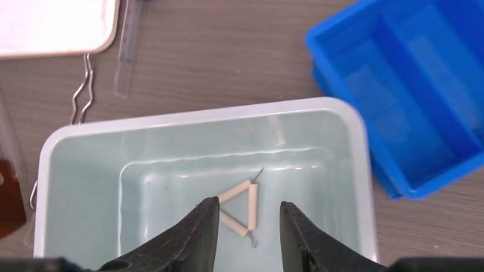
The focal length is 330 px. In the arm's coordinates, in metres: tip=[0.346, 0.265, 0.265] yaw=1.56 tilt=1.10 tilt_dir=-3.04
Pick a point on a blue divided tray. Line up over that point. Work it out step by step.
Blue divided tray: at (444, 61)
Spot straight below the gripper: (295, 226)
Gap right in the image ≈ 0.179 m
Gap up in the image ≈ 0.191 m
Image right, in the arm's axes = (cos(yaw), sin(yaw)) = (cos(1.56), sin(1.56)) = (0.011, 1.000)
Image up, in the arm's axes = (-sin(yaw), cos(yaw)) = (-1.000, 0.011)
Move = gap right × image right + gap up × image up = 0.179 × (0.011, 1.000) + 0.191 × (-1.000, 0.011) = (-0.189, 0.181) m
Target = tip + move = (0.346, 0.265) + (-0.189, 0.181) = (0.157, 0.446) m
Length of the move = √((-0.189)² + 0.181²) = 0.262 m
Already lined up (within 0.02 m)? 0.262 ≥ 0.02, so no
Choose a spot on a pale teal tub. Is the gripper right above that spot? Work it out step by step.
Pale teal tub: at (131, 170)
Spot straight below the gripper: (295, 226)
Gap right in the image ≈ -0.197 m
Gap up in the image ≈ 0.067 m
Image right, in the arm's axes = (cos(yaw), sin(yaw)) = (cos(1.56), sin(1.56)) = (0.011, 1.000)
Image up, in the arm's axes = (-sin(yaw), cos(yaw)) = (-1.000, 0.011)
Move = gap right × image right + gap up × image up = -0.197 × (0.011, 1.000) + 0.067 × (-1.000, 0.011) = (-0.069, -0.196) m
Target = tip + move = (0.346, 0.265) + (-0.069, -0.196) = (0.277, 0.069) m
Length of the move = √((-0.069)² + (-0.196)²) = 0.208 m
Lined up (within 0.02 m)? 0.208 ≥ 0.02, so no
